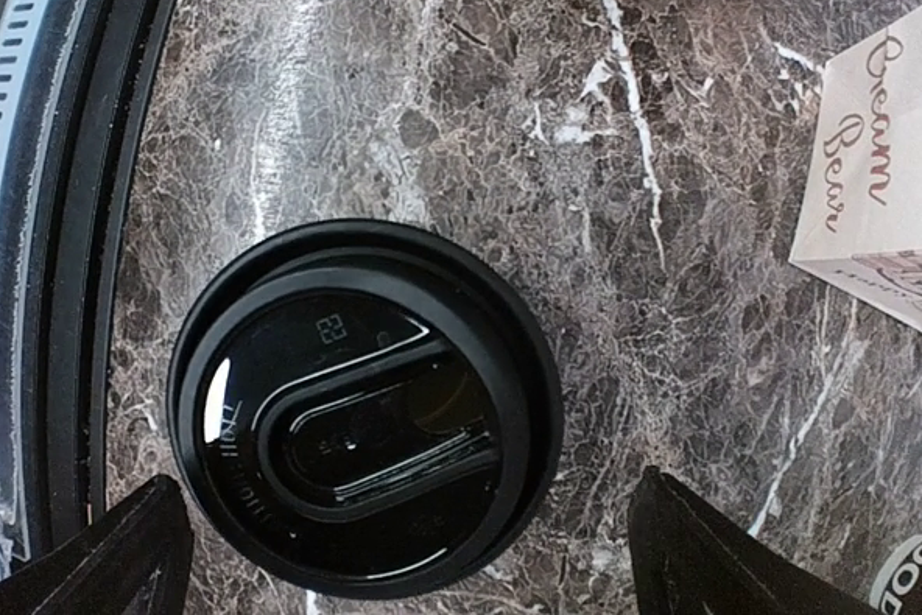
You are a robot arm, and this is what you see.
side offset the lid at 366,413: Left: 0.8 cm
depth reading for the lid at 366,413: 9.9 cm
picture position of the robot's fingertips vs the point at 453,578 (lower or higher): Higher
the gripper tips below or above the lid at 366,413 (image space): Below
